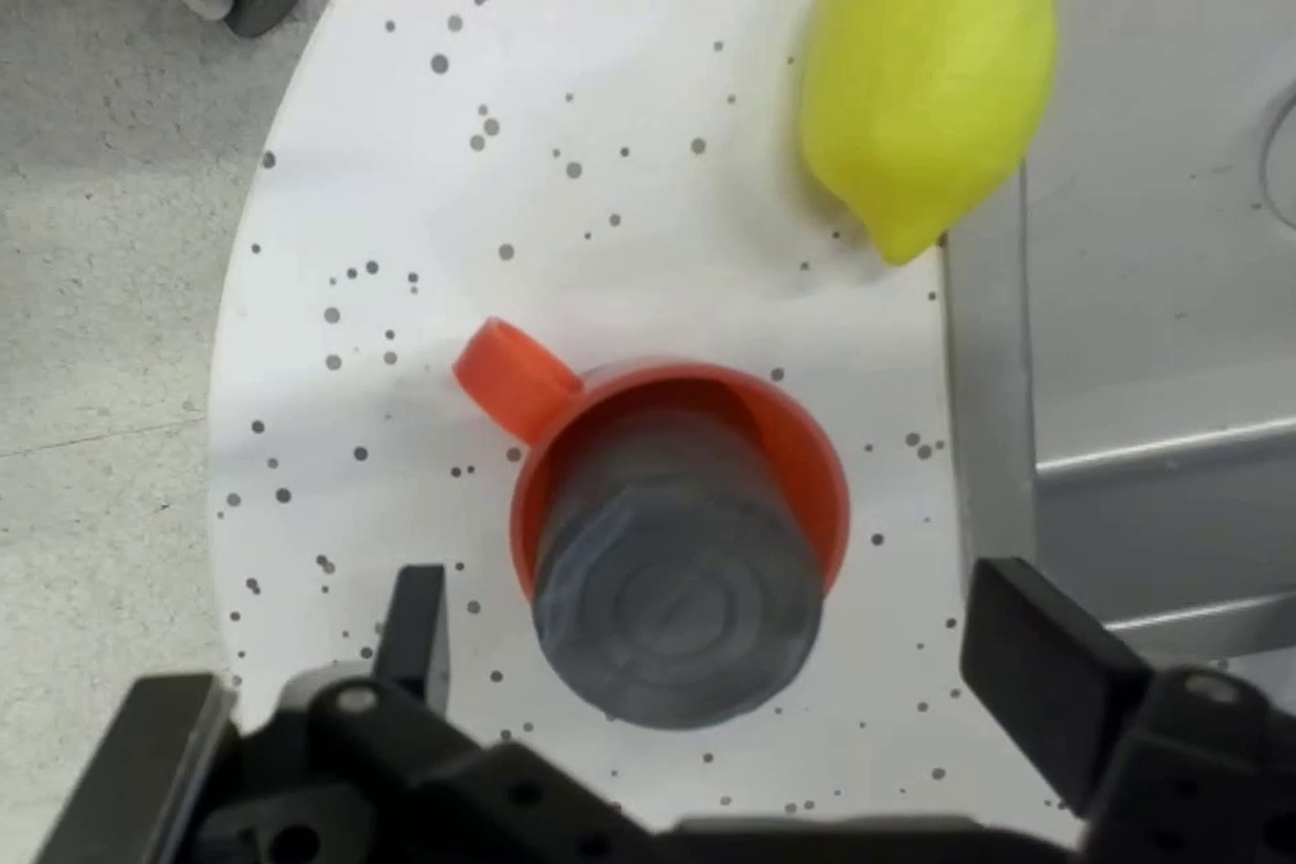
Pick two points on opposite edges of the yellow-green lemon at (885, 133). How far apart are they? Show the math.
Physical size ≈ 3.8 cm
Edges: (794, 133), (1035, 133)
Size in pixels = 1035 − 794 = 241 px
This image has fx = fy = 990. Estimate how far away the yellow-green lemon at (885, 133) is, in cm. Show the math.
Distance from the camera = focal length × physical size ÷ size in pixels = 990 × 3.8 ÷ 241 = 15.6 cm
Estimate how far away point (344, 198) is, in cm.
19.4
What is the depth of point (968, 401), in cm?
20.4
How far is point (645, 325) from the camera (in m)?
0.202
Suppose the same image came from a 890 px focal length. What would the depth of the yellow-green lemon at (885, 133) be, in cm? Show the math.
Distance from the camera = focal length × physical size ÷ size in pixels = 890 × 3.8 ÷ 241 = 14.0 cm
